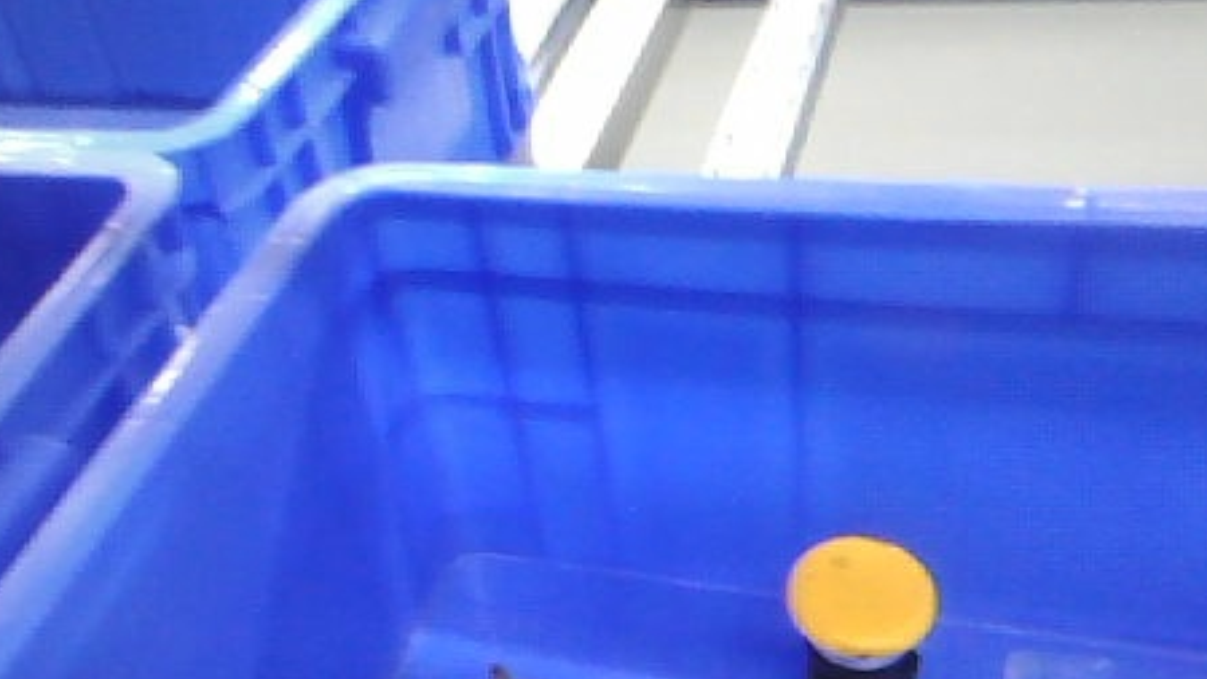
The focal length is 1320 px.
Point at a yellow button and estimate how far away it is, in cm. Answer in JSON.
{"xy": [859, 597], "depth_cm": 35.2}
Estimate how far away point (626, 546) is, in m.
0.461
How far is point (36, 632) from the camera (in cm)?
28.3
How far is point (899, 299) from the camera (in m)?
0.356
